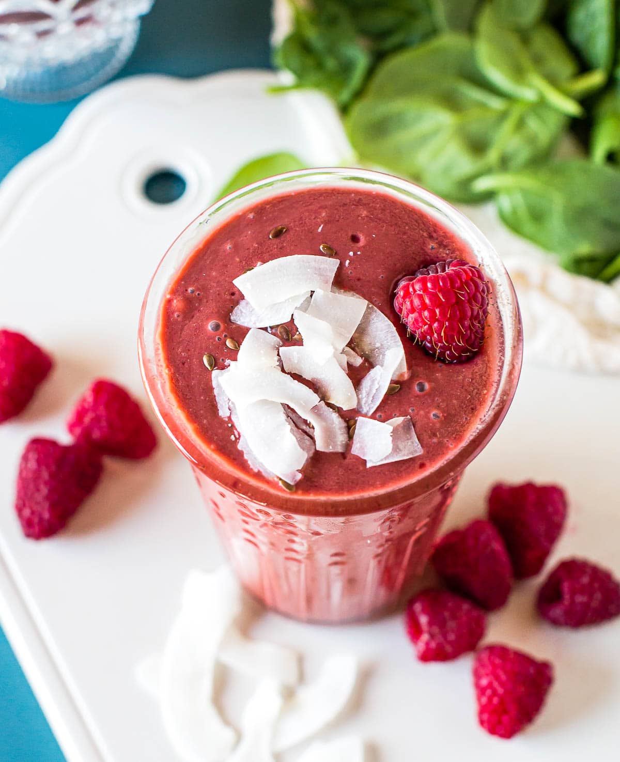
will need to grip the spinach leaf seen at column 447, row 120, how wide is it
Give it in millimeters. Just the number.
49
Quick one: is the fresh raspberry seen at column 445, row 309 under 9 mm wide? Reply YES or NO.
NO.
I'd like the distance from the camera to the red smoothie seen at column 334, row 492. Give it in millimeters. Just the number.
306
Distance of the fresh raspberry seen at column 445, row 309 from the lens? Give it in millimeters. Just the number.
304
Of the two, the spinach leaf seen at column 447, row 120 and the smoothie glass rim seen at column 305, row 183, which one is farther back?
spinach leaf
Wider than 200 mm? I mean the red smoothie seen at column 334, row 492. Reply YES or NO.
NO.
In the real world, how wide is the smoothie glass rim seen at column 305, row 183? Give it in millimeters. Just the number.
86
